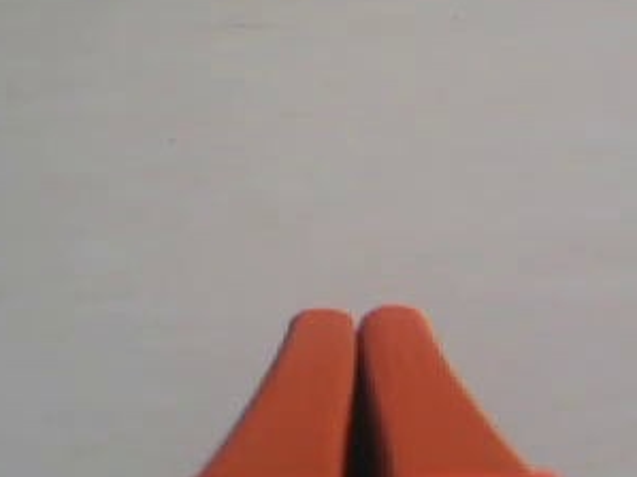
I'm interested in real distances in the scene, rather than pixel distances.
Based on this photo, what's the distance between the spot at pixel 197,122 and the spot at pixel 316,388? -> 0.404 m
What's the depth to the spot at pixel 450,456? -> 0.088 m
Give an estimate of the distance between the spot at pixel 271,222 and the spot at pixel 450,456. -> 0.347 m
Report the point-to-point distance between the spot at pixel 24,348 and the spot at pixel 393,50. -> 0.247 m
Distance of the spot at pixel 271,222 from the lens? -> 0.433 m
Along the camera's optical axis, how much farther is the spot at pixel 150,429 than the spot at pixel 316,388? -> 0.256 m
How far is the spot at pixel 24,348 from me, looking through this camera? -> 0.387 m
